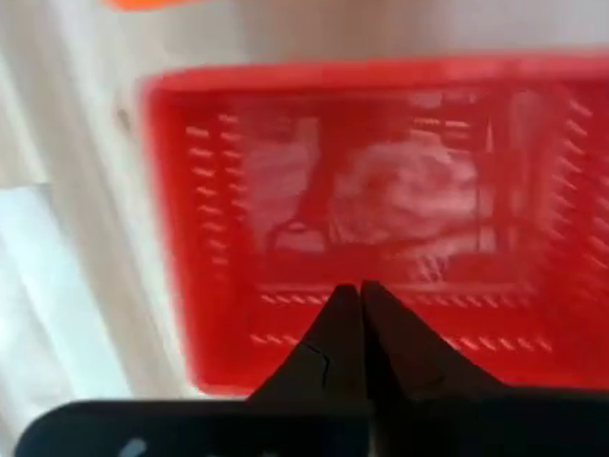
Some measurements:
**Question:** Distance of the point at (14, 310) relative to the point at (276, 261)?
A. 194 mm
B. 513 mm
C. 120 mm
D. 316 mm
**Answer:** A. 194 mm

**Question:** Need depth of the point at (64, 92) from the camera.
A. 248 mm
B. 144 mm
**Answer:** A. 248 mm

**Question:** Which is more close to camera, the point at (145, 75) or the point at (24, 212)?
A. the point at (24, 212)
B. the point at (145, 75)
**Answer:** B. the point at (145, 75)

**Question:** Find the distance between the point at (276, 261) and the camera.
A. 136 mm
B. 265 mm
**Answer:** B. 265 mm

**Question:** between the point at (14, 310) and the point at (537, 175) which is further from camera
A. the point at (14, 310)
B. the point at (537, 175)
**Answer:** A. the point at (14, 310)

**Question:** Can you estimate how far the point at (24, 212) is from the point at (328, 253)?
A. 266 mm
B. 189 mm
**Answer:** B. 189 mm

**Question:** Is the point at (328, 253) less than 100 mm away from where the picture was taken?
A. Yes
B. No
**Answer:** B. No

